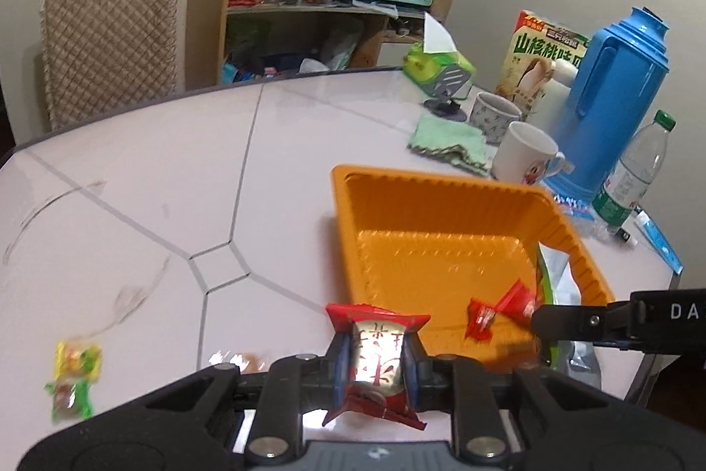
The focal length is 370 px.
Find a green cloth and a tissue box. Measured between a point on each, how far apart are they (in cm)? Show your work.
Green cloth: pixel (455, 142), depth: about 53.8 cm
Tissue box: pixel (441, 73), depth: about 63.6 cm
Offset across the image: about 17.0 cm
Depth offset = 63.6 - 53.8 = 9.8 cm
Total distance = sqrt(offset across the image^2 + depth offset^2) = sqrt(17.0^2 + 9.8^2) = 19.6 cm
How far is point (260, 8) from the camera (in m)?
0.826
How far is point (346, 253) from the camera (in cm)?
27.9
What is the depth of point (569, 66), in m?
0.546
